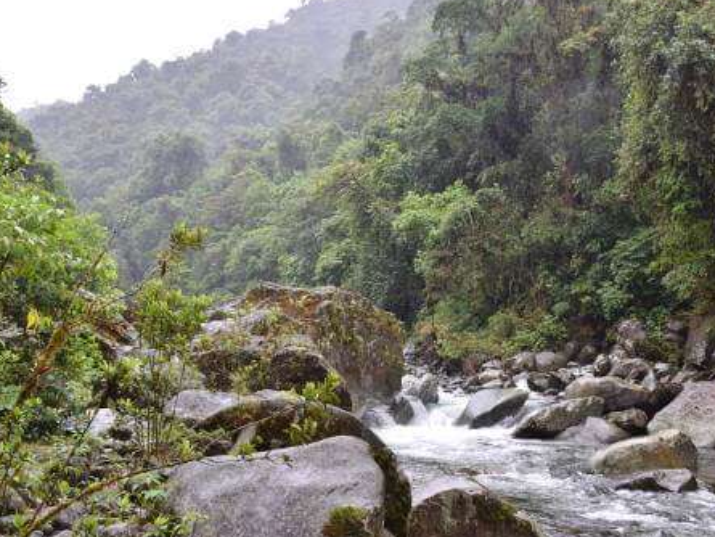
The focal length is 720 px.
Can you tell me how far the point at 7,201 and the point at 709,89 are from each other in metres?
14.8

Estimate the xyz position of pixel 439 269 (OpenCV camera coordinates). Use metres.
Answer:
(3.00, 0.02, 26.22)

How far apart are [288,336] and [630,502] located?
18.8ft

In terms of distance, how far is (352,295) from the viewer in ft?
55.1

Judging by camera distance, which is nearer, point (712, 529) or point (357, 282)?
point (712, 529)

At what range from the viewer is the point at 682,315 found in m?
18.6

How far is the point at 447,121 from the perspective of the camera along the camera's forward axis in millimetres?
29590

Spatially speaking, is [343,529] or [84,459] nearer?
[343,529]

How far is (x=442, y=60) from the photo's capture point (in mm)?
33631

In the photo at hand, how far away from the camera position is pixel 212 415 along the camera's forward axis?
19.9 ft

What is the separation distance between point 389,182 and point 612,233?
11.8 meters

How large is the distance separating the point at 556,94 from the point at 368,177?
30.5 ft

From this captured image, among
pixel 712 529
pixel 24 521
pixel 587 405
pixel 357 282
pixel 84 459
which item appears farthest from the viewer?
pixel 357 282

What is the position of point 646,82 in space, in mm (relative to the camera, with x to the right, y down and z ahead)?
(6455, -4141, 15839)

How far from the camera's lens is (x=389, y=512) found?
5.64 meters

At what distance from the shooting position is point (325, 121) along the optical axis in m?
67.7

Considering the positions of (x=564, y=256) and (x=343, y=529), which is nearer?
(x=343, y=529)

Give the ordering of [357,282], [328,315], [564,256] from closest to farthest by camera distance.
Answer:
1. [328,315]
2. [564,256]
3. [357,282]

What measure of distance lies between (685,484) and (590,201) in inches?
675

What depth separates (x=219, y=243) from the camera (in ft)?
175

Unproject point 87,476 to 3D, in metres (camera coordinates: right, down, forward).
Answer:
(-1.80, 1.39, 4.88)

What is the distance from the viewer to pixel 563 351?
21.0 meters

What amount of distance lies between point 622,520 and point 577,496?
105 cm
